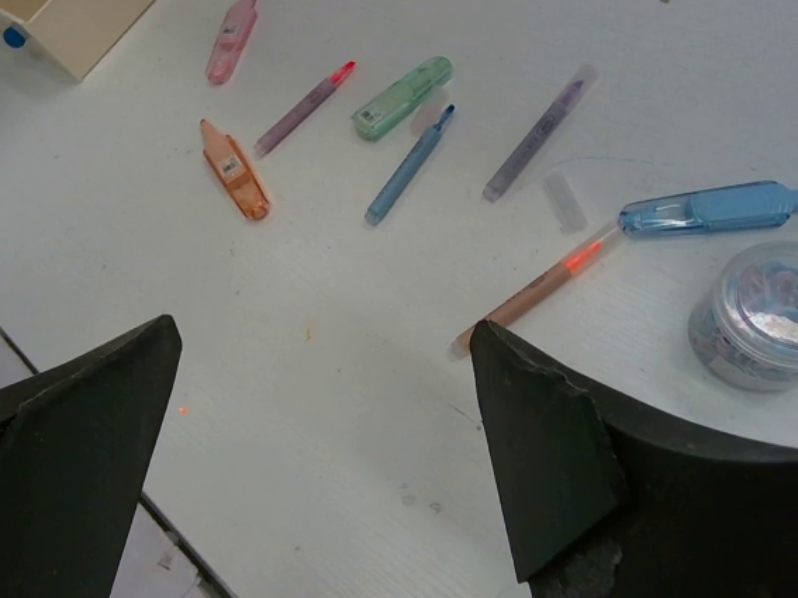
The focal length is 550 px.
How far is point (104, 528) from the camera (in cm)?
10.5
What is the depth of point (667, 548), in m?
0.062
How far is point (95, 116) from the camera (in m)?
0.510
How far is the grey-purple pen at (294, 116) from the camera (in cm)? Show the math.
Physical size: about 10.7 cm
Edges: (256, 153), (354, 61)
Apparent size = sqrt((354 - 256)^2 + (153 - 61)^2) = 134 px
Depth = focal length * physical size / apparent size = 550 * 10.7 / 134 = 43.9 cm
